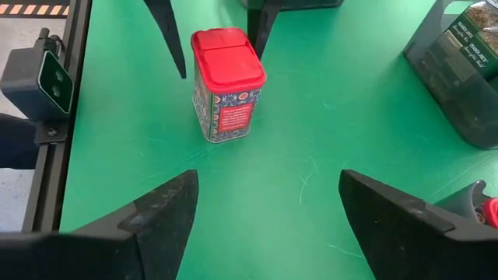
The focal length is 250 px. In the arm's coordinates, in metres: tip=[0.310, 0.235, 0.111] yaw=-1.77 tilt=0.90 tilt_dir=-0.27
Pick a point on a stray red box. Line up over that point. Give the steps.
Stray red box: at (230, 75)
Spot straight below the gripper: (249, 232)
Error right in the image ≈ -0.022 m
Error up in the image ≈ 0.093 m
Image right, in the arm's axes = (cos(yaw), sin(yaw)) = (cos(-1.77), sin(-1.77)) = (-0.198, -0.980)
Image up, in the arm's axes = (-sin(yaw), cos(yaw)) = (0.980, -0.198)
Move = error right × image right + error up × image up = -0.022 × (-0.198, -0.980) + 0.093 × (0.980, -0.198) = (0.095, 0.003) m
Goal = tip + move = (0.310, 0.235) + (0.095, 0.003) = (0.405, 0.238) m
Length of the move = √(0.095² + 0.003²) = 0.095 m
Lined up already (within 0.02 m)? 0.095 ≥ 0.02, so no
